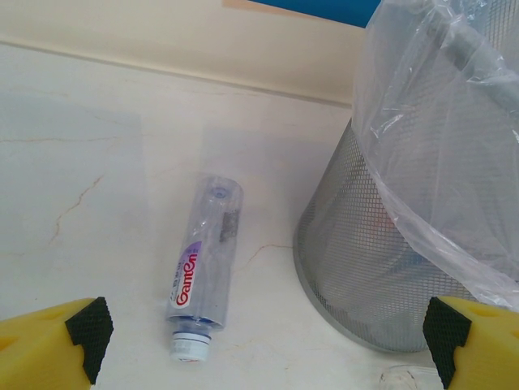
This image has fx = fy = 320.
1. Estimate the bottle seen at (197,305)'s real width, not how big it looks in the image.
About 5.4 centimeters
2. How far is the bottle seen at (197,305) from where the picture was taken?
About 27.1 centimeters
